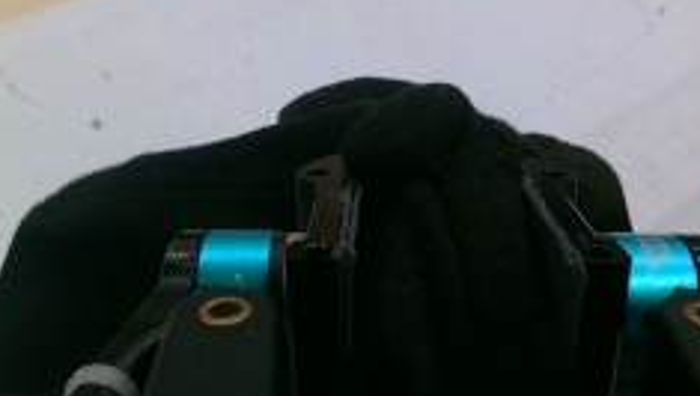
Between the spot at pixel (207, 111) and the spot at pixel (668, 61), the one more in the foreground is the spot at pixel (207, 111).
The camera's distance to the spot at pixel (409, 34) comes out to 359 mm.
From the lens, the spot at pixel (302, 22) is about 357 mm away.
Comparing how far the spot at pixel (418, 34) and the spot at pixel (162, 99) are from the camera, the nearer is the spot at pixel (162, 99).
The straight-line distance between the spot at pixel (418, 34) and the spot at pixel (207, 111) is 128 mm.
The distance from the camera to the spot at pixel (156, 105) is 309 mm.
